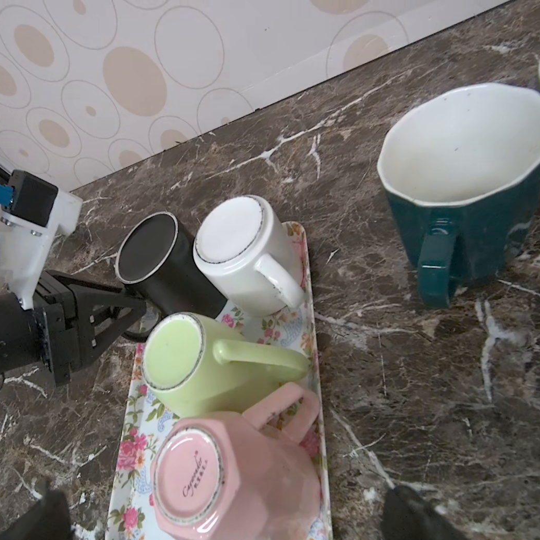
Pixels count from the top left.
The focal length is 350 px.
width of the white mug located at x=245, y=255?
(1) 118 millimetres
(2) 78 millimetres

2

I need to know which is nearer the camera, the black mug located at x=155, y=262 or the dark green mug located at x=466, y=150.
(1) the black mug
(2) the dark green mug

2

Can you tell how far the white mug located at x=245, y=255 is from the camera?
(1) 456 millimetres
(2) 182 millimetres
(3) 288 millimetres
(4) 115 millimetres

3

